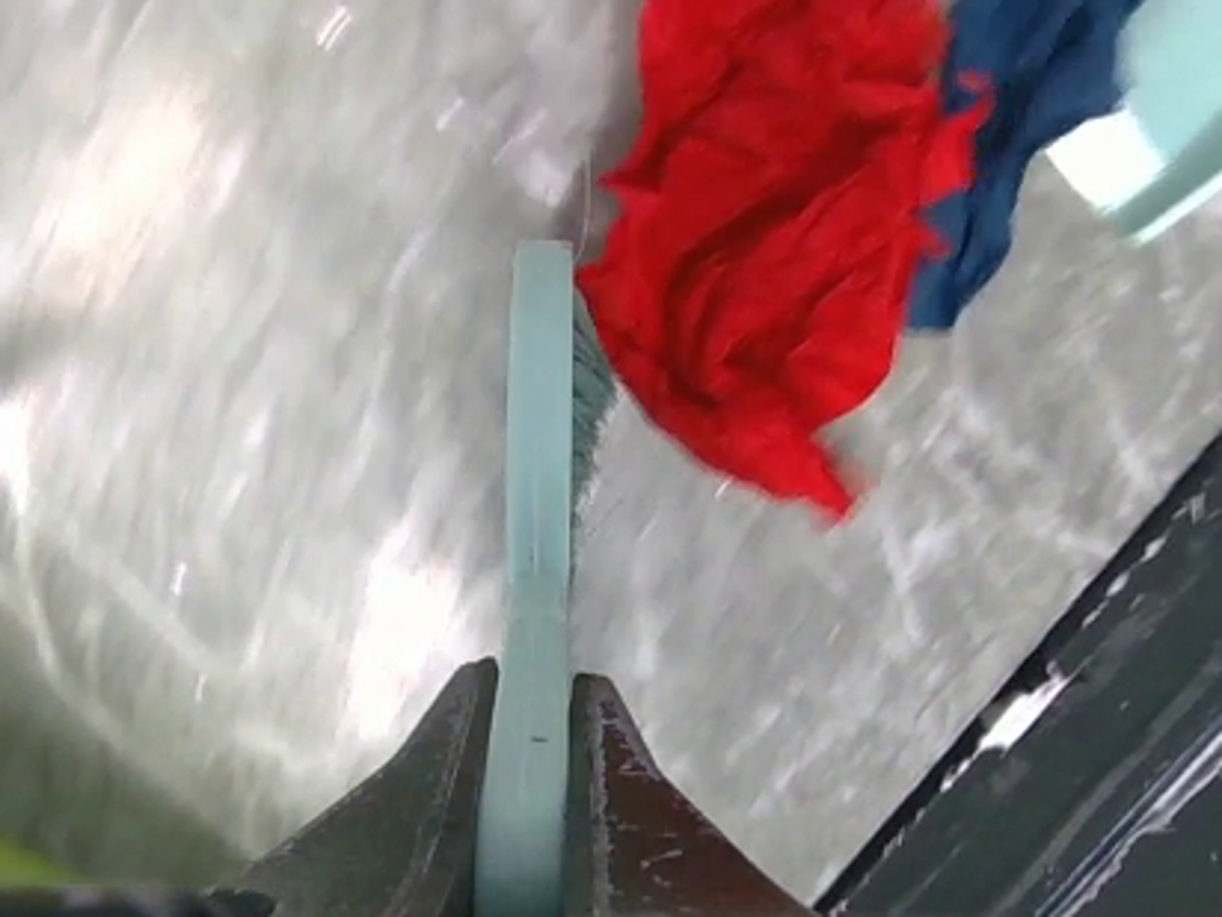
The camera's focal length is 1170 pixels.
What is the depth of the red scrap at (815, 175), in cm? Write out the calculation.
True size ≈ 6.2 cm
Opposite edges: (642, 133), (930, 204)
Size in the image = √((930 − 642)² + (204 − 133)²) = 297 px
Distance = focal length × true size ÷ size in the image = 1170 × 6.2 ÷ 297 = 24.4 cm
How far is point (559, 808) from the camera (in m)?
0.095
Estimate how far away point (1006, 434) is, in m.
0.298
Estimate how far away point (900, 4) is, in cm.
23.4
